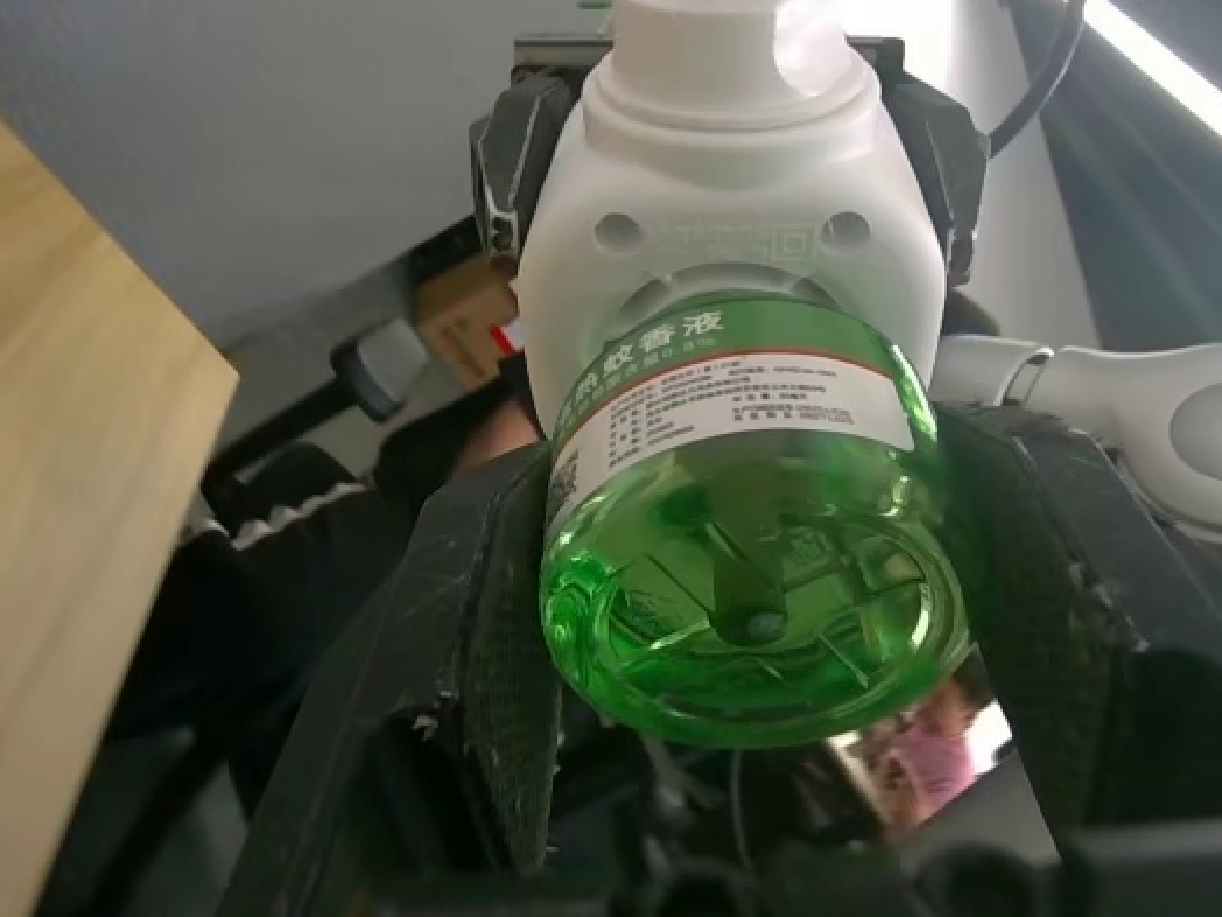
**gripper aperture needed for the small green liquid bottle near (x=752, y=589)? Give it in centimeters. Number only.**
3.6

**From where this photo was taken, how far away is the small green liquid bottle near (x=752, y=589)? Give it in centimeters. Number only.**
8.7

